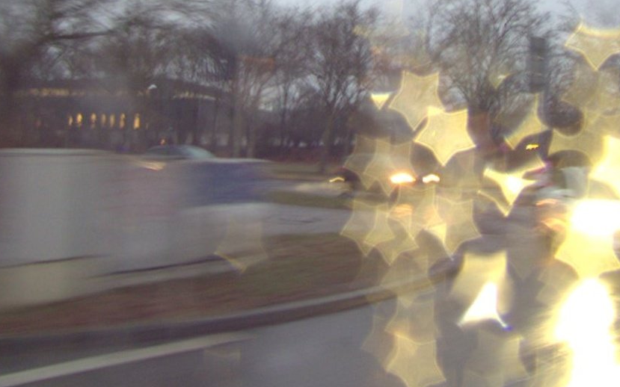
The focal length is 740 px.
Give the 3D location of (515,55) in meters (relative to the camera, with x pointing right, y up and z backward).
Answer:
(18.88, 12.28, -68.79)

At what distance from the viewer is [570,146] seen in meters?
69.5

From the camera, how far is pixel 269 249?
10.1 metres

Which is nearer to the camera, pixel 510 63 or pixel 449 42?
pixel 449 42

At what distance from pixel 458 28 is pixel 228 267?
60.2 m

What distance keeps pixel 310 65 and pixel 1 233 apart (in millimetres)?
38085

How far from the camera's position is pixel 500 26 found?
70.0 meters

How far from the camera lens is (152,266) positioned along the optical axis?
25.2ft

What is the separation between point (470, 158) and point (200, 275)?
66638 mm

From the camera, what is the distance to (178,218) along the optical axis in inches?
311

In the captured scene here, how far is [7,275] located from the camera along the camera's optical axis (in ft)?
21.5

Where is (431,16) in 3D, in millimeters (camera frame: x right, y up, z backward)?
(9166, 12944, -56198)

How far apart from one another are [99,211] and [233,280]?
1639 mm

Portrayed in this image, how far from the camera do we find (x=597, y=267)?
10.9m

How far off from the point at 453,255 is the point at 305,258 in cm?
282

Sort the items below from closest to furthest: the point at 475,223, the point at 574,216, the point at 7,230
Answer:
the point at 7,230 → the point at 574,216 → the point at 475,223

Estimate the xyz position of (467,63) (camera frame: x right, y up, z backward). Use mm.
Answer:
(12310, 9807, -58200)

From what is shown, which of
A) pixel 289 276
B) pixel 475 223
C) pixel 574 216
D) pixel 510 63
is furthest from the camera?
pixel 510 63

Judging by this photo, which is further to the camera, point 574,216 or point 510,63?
point 510,63

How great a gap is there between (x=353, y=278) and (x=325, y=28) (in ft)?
113

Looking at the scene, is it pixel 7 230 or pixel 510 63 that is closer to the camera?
pixel 7 230

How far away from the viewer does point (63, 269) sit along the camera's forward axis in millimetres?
6806

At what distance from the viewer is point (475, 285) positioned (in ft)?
29.2
